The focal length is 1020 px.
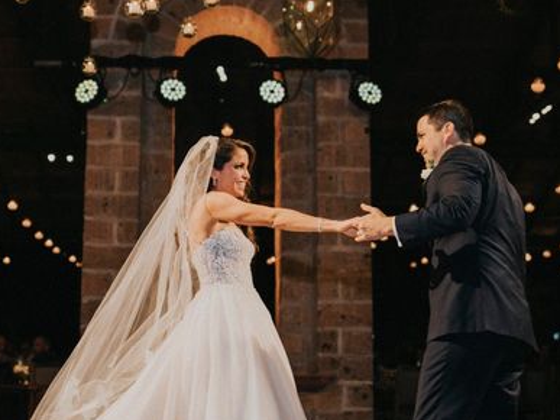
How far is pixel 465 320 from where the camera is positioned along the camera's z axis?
3.41 meters

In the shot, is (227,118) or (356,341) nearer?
(356,341)

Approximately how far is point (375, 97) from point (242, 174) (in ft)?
9.50

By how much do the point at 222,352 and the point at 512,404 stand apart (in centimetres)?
102

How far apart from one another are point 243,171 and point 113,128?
271 centimetres

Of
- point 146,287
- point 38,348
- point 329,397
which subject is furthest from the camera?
point 38,348

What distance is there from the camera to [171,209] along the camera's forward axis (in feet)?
14.1

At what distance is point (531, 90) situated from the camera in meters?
13.5

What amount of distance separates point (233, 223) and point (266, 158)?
11.2 m

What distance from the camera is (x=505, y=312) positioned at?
3.41 metres

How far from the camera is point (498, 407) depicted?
3515mm

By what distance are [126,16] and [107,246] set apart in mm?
1575

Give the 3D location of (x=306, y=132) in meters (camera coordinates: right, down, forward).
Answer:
(0.18, -0.54, 7.13)

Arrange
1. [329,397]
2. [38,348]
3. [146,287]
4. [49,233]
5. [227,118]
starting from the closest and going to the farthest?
[146,287] < [329,397] < [38,348] < [227,118] < [49,233]

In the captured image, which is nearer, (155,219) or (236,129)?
(155,219)

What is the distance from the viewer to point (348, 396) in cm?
676

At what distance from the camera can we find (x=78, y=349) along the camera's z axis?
424cm

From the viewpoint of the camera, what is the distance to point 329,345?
6788mm

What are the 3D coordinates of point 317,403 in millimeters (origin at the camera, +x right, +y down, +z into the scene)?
(242, 1265, 6739)

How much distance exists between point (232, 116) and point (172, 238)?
10681mm

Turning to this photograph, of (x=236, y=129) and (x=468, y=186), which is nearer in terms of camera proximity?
(x=468, y=186)

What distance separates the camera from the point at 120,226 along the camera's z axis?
6687 mm

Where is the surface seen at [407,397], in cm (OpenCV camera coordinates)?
(120, 177, 980)
